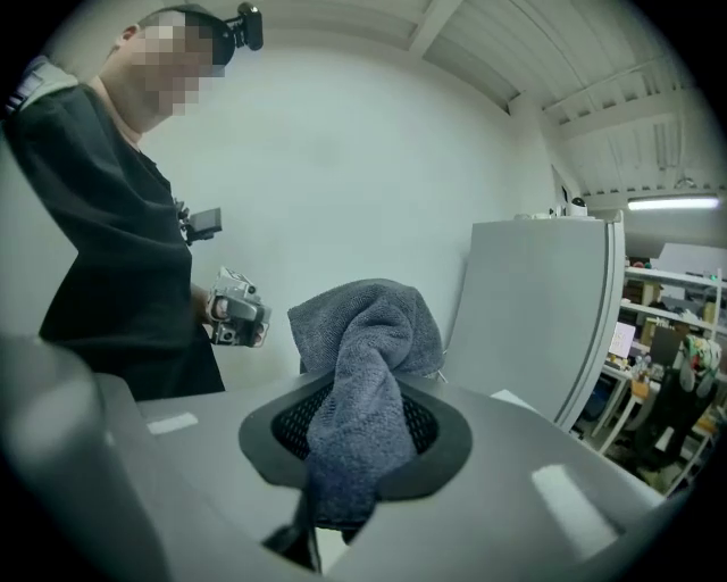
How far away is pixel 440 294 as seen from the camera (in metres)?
0.776

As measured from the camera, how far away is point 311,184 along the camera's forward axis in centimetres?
61.0

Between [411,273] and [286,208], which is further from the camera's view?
[411,273]

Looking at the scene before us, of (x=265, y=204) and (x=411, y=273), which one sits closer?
(x=265, y=204)

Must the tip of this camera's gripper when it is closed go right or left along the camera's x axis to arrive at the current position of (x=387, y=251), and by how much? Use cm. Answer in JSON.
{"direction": "right", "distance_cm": 11.8}

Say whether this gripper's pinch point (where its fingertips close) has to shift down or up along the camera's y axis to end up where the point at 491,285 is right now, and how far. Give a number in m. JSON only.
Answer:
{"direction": "up", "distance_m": 0.061}

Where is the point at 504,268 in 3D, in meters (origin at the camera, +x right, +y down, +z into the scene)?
(0.514, -0.069, 0.509)

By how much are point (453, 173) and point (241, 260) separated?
107.5cm

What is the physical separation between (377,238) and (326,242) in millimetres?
209

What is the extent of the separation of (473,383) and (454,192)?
87.7cm

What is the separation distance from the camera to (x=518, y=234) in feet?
1.519

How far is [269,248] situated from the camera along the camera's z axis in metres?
0.612

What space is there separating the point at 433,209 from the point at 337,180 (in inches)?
17.60

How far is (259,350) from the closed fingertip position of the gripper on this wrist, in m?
0.722

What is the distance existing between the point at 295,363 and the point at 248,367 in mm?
224

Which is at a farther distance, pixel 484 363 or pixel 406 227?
pixel 406 227

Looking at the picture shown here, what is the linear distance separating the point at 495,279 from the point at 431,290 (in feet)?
0.943

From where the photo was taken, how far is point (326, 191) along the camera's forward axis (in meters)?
0.626

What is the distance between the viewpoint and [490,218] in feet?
2.612

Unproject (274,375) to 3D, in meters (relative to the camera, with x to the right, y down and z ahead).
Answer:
(-0.385, 0.388, 0.664)

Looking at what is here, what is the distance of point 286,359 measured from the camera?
67.0 centimetres

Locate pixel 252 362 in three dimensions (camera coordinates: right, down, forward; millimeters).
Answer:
(-475, 323, 642)

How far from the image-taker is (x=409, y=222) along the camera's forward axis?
0.709 metres

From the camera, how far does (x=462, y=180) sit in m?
0.739

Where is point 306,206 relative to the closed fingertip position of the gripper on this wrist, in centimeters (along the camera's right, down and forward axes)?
(-21.0, -37.4, 51.1)
